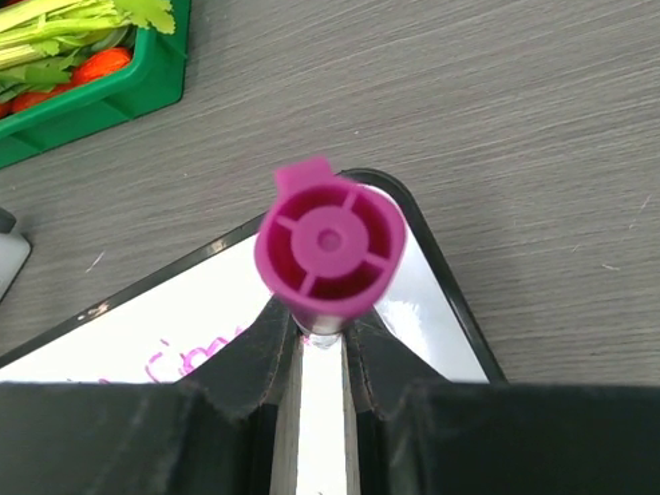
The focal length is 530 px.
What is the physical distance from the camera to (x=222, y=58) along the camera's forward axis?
0.449m

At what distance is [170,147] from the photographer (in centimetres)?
44.7

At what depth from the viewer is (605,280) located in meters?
0.267

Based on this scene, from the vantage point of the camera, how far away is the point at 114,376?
23.4 cm

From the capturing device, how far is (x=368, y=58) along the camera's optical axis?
376 mm

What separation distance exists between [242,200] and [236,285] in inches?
7.81

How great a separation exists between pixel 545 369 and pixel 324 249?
0.795ft

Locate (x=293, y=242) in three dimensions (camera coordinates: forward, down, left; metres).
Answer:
(0.064, -0.001, 0.004)

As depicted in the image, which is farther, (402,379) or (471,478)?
(402,379)

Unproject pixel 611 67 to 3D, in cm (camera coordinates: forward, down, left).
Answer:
(29.5, -10.3, -16.1)

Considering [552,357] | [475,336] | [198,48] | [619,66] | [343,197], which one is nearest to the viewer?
[343,197]

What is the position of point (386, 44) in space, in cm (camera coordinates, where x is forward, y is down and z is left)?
(37.2, -14.6, -4.0)

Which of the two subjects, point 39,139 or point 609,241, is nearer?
point 609,241

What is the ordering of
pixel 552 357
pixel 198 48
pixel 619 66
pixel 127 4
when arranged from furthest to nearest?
pixel 198 48 → pixel 127 4 → pixel 619 66 → pixel 552 357

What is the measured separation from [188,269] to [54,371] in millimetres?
92

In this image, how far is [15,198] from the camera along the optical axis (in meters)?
0.535

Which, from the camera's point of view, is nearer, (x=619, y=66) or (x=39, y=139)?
(x=619, y=66)

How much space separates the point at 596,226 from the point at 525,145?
0.063 metres

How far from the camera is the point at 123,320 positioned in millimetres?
223

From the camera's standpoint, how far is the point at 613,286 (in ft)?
0.868

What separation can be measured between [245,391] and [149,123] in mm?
441

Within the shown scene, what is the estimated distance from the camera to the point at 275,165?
389mm

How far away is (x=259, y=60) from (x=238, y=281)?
28.1cm
